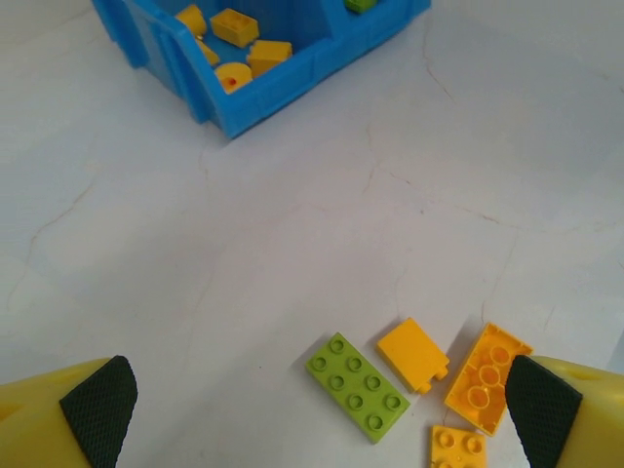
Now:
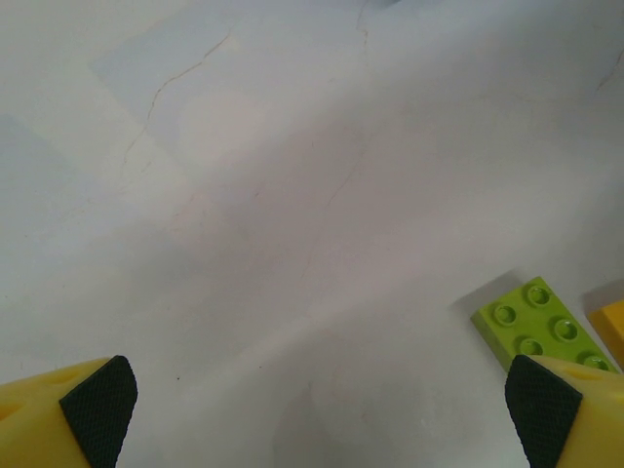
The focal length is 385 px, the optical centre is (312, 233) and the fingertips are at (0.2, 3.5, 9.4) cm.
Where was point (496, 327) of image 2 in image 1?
[315, 372]
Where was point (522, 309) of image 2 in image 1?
[329, 357]
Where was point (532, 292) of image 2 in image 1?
[334, 344]
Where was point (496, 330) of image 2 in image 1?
[316, 374]
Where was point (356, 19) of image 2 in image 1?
[197, 158]
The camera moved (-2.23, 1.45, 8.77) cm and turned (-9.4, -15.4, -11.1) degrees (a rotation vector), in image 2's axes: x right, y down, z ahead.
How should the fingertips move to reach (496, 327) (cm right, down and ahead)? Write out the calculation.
Same point in image 1: (315, 372)
Lens distortion: small
Corrected for the turn = (315, 372) rotated by (9.4, 15.4, 11.1) degrees = (397, 315)
Shift in x = 397 - 496 = -99 px
Pixels from centre = 397 - 312 = 85 px
Depth = (focal length * move right - pixels from centre * move ahead) / shift = (385 * (-2.23) - 85 * 8.77) / (-99) = (-858.55 - 745.45) / (-99) = -1604 / (-99) = 16.2 cm
Right of the camera = (x - centre x) * depth / focal length = (496 - 312) * 16.2 / 385 = 7.7 cm
Down from the camera = (y - centre y) * depth / focal length = (327 - 233) * 16.2 / 385 = 4.0 cm
From the fingertips = (right, down, depth) - fingertips = (7.7, 4.0, 16.2) - (0.2, 3.5, 9.4) = (7.5, 0.5, 6.8) cm
If I closed now, would that point be between the fingertips? no
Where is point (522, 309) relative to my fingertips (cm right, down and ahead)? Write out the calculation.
Same point in image 1: (329, 357)
Lens distortion: small
Corrected for the turn = (329, 357) rotated by (9.4, 15.4, 11.1) degrees = (414, 305)
Shift in x = 414 - 522 = -108 px
Pixels from centre = 414 - 312 = 102 px
Depth = (focal length * move right - pixels from centre * move ahead) / shift = (385 * (-2.23) - 102 * 8.77) / (-108) = (-858.55 - 894.54) / (-108) = -1753.09 / (-108) = 16.2 cm
Right of the camera = (x - centre x) * depth / focal length = (522 - 312) * 16.2 / 385 = 8.8 cm
Down from the camera = (y - centre y) * depth / focal length = (309 - 233) * 16.2 / 385 = 3.2 cm
From the fingertips = (right, down, depth) - fingertips = (8.8, 3.2, 16.2) - (0.2, 3.5, 9.4) = (8.6, -0.3, 6.8) cm
If I closed now, would that point be between the fingertips? no
